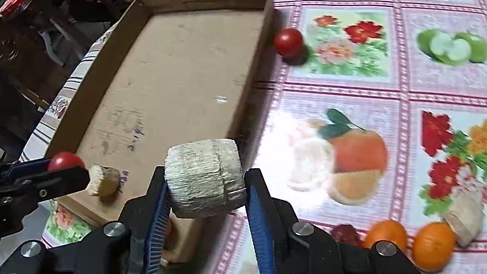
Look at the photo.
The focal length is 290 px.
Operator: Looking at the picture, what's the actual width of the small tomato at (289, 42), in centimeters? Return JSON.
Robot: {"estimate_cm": 3.0}
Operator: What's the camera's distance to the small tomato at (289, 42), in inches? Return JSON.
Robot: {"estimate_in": 10.5}
